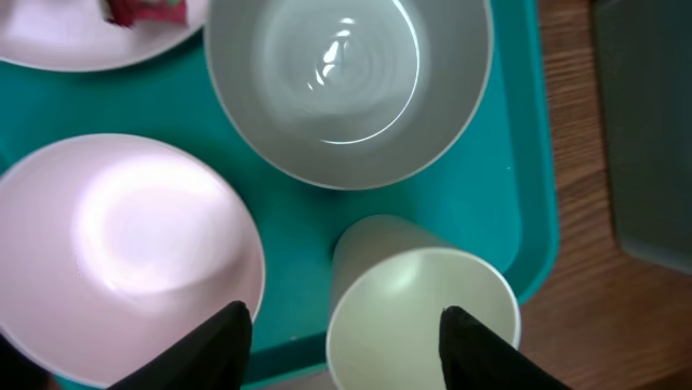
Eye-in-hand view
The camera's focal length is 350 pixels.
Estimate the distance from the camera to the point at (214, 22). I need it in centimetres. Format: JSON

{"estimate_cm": 13.8}

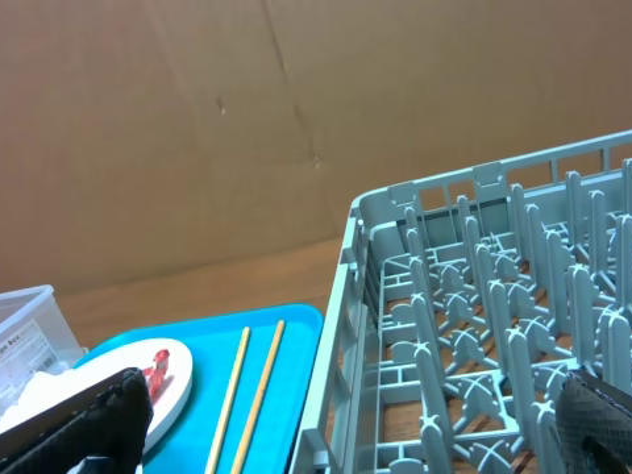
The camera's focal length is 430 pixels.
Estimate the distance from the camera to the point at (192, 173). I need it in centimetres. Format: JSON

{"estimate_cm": 64.3}

